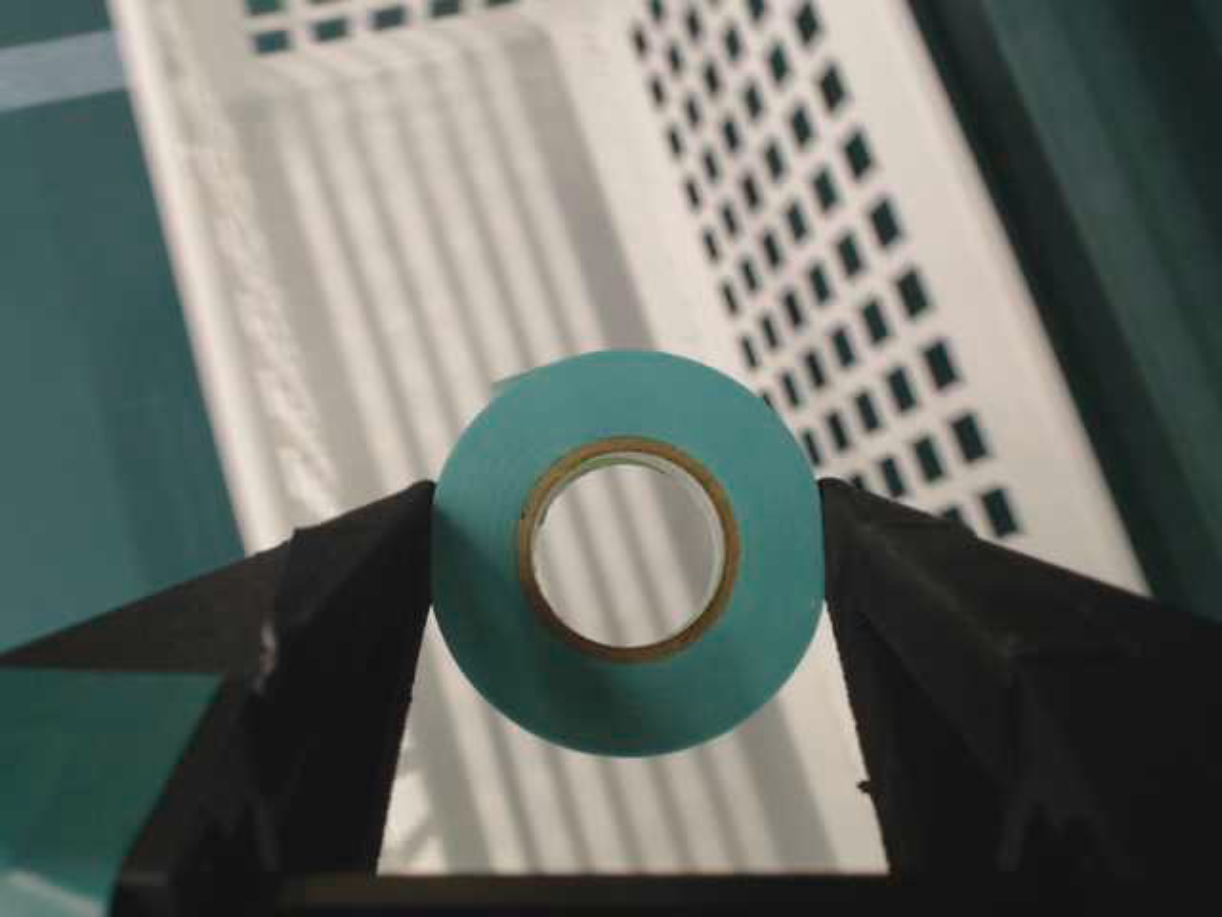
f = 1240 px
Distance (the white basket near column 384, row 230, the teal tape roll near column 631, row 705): 22.0 cm.
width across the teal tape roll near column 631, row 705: 4.7 cm.
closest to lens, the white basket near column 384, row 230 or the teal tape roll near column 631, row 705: The teal tape roll.
